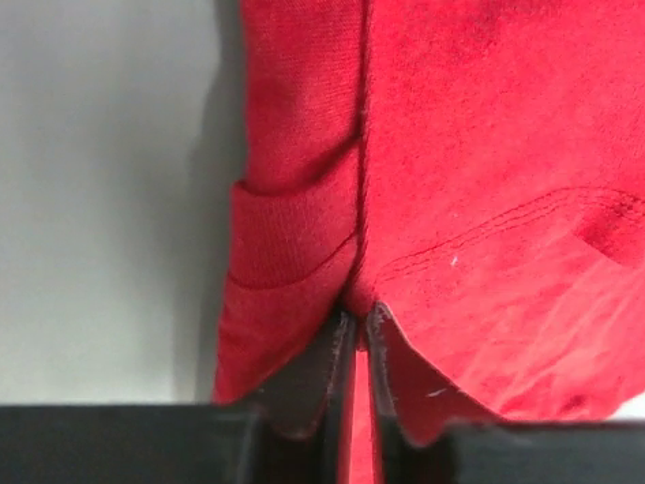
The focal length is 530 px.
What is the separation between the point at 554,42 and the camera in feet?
0.367

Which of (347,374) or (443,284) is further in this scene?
(443,284)

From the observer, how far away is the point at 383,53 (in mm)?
94

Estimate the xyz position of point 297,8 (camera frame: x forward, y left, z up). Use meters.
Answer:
(0.084, 0.004, 0.037)

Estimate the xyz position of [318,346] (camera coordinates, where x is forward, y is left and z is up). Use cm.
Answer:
(10.8, 0.1, -2.1)

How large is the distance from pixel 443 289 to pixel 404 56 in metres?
0.084

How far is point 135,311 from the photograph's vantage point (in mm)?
115

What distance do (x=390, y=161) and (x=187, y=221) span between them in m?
0.043

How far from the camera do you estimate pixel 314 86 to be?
91 millimetres

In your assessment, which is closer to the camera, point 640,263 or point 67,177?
point 67,177

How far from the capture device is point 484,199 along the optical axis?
141 mm

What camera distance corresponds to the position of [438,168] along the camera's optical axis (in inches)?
4.71

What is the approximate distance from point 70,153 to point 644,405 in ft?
1.478

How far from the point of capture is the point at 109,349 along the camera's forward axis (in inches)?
4.61

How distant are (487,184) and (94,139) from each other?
9.3 centimetres

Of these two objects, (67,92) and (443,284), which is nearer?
(67,92)

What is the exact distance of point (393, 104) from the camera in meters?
0.101

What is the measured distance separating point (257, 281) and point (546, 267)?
0.394 feet

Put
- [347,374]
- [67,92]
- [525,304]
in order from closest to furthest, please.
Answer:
[67,92], [347,374], [525,304]

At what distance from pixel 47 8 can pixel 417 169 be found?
2.88 inches

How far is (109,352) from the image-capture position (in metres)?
0.118

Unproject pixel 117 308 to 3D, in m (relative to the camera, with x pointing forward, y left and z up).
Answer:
(0.112, 0.042, -0.014)

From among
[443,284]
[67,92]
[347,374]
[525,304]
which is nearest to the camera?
[67,92]
